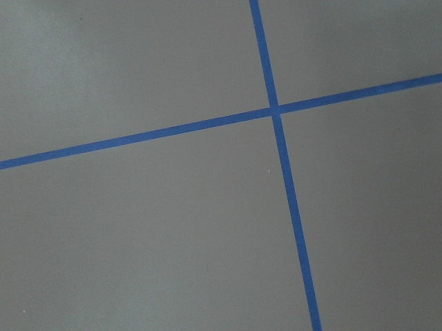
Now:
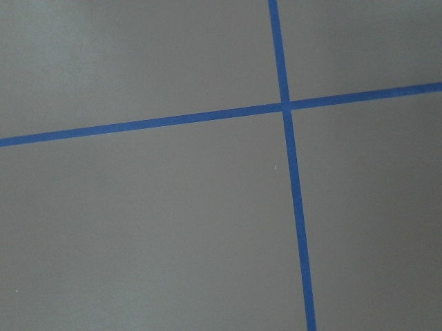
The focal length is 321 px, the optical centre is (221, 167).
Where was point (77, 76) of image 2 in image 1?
[69, 96]
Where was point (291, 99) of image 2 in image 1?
[279, 103]
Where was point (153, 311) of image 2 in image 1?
[159, 321]
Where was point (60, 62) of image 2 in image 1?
[52, 83]
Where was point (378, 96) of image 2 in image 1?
[365, 94]
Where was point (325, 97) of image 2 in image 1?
[313, 99]
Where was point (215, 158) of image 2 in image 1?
[209, 166]
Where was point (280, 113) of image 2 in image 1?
[270, 117]
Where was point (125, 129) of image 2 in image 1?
[119, 144]
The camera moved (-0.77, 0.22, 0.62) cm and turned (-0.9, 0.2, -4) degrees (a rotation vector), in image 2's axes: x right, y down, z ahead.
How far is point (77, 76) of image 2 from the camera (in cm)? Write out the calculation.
In image 1: (69, 96)
Lens distortion: small
With the camera's turn undone = (69, 96) rotated by (0.9, -0.2, 4) degrees = (73, 80)
Parallax in x = 73 - 77 = -4 px, too small to triangulate
Depth ≈ 38.0 cm
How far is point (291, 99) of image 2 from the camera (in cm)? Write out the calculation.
In image 1: (279, 103)
Lens distortion: small
With the camera's turn undone = (279, 103) rotated by (0.9, -0.2, 4) degrees = (283, 102)
Parallax in x = 283 - 291 = -8 px, too small to triangulate
Depth ≈ 36.1 cm
